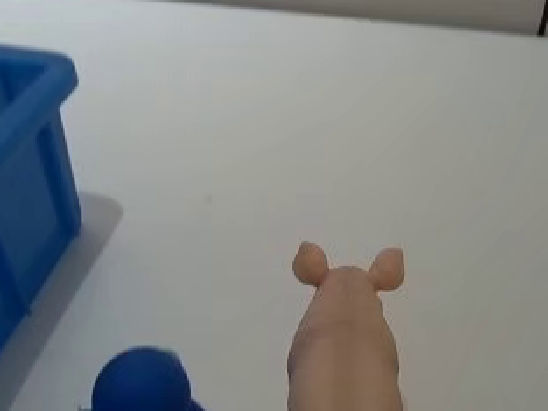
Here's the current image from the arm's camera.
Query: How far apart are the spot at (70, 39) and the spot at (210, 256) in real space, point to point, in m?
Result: approx 0.222 m
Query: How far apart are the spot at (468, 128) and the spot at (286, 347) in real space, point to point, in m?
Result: approx 0.180 m
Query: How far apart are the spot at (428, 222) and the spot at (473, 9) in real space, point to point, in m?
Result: approx 0.222 m
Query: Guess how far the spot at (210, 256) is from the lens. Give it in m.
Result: That's 0.295 m.
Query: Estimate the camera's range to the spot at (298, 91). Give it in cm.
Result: About 40.0 cm.
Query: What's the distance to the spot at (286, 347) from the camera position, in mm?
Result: It's roughly 256 mm from the lens.
